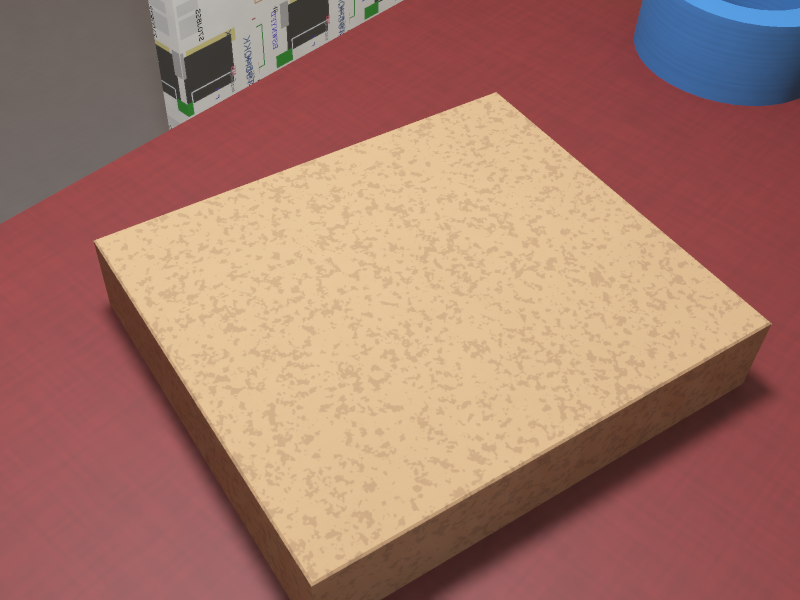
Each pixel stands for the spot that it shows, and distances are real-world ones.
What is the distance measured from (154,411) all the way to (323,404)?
80 millimetres

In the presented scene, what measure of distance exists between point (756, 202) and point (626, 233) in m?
0.11

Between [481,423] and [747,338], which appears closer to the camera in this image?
[481,423]

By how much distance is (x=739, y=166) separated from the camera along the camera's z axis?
48.5 cm

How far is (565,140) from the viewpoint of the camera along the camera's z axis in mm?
493

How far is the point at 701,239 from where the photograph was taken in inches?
17.59

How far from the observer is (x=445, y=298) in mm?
362

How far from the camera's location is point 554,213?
0.40m

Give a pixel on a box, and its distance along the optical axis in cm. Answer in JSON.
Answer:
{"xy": [419, 341], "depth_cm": 34.7}

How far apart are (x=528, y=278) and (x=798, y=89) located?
247mm

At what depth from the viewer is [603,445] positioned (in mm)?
344

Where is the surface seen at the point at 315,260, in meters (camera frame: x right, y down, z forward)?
(-0.033, -0.015, 0.373)

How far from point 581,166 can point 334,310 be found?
13.6 cm

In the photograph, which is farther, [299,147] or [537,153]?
[299,147]

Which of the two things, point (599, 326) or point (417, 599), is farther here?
point (599, 326)

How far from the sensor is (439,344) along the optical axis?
34.7 centimetres

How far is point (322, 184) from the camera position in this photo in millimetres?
404

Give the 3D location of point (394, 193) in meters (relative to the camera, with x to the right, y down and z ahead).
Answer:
(-0.002, -0.044, 0.402)
